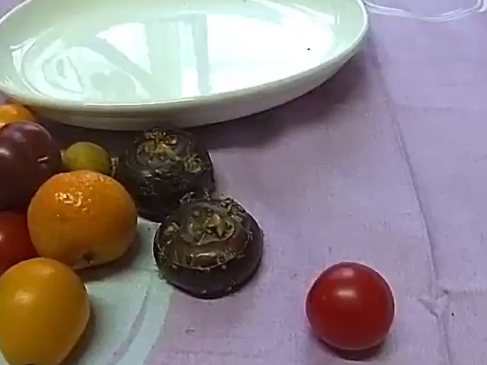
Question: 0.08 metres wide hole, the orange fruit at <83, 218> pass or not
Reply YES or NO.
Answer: YES

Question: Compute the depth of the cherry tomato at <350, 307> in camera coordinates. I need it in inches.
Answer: Roughly 6.6 inches from the viewpoint.

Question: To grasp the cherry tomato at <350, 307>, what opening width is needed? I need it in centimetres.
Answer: About 3.0 centimetres across.

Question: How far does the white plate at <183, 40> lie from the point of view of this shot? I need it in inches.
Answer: 13.8 inches or so.

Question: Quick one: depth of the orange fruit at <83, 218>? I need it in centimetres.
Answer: Roughly 19.2 centimetres.

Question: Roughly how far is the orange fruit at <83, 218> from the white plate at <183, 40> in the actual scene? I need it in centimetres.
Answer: Close to 21.1 centimetres.

